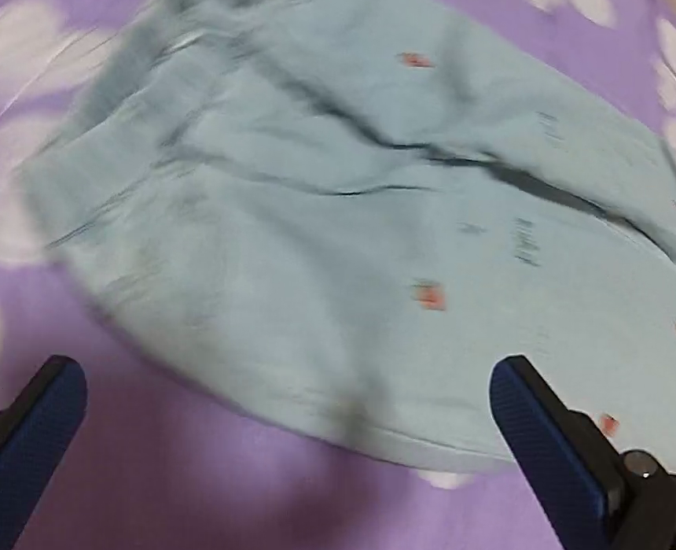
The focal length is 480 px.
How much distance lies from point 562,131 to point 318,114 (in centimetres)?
15.7

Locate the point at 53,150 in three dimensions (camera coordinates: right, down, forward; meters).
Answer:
(-0.119, -0.050, 0.171)

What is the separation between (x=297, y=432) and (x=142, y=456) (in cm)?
5.9

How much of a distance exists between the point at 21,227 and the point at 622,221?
1.119ft

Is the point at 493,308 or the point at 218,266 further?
the point at 493,308

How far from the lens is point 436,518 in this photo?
7.31 inches

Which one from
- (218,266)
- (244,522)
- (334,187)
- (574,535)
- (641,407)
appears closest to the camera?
(574,535)

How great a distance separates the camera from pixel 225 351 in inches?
6.98

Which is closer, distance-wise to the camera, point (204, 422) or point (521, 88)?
point (204, 422)

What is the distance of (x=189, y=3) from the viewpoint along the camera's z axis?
0.220m

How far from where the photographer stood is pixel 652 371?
261 mm

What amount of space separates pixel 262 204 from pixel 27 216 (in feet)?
0.328

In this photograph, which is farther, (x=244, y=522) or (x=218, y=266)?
(x=218, y=266)

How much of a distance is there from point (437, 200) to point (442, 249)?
0.089ft

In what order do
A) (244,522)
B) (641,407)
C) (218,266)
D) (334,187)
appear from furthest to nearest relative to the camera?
(641,407), (334,187), (218,266), (244,522)

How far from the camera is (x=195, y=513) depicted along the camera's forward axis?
15.4 centimetres

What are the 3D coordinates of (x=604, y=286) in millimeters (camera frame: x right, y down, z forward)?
(162, 11, 262)

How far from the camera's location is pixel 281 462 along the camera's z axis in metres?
0.172

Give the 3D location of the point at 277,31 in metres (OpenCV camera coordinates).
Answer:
(-0.032, -0.134, 0.241)

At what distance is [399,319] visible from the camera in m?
0.209

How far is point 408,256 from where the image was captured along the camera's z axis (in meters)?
0.222

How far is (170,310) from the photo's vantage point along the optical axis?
17.4cm

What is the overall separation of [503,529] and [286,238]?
169 mm
